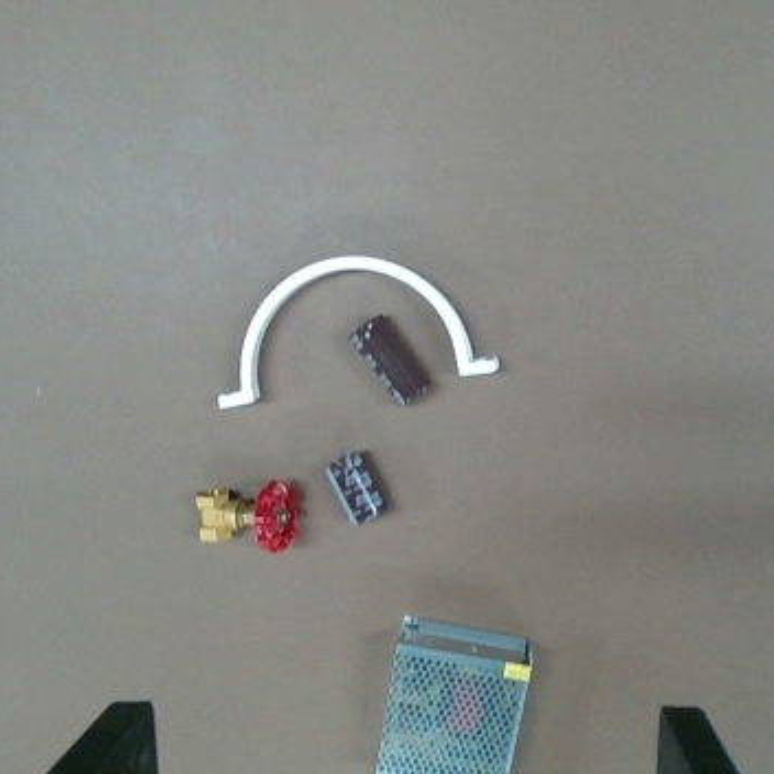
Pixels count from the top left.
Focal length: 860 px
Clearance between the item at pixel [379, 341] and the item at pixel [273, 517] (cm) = 9.9
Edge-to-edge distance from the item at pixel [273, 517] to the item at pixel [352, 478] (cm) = 2.7
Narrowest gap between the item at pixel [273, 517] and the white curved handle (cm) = 5.6
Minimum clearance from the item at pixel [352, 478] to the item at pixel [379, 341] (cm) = 4.8
